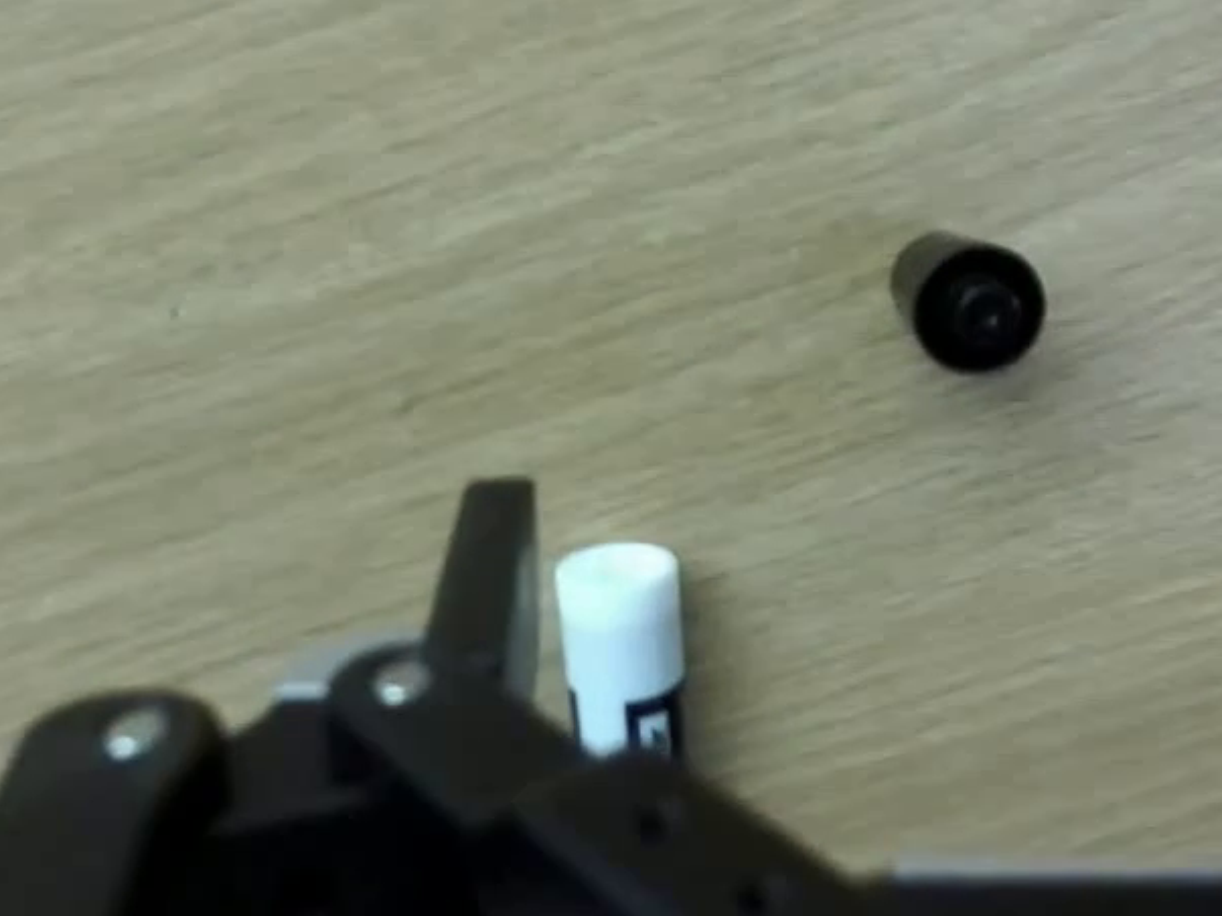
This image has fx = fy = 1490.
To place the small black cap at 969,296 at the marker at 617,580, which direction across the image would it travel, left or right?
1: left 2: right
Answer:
1
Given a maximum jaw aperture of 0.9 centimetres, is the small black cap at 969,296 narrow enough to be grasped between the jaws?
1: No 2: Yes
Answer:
1
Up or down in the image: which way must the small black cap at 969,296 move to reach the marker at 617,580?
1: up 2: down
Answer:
2
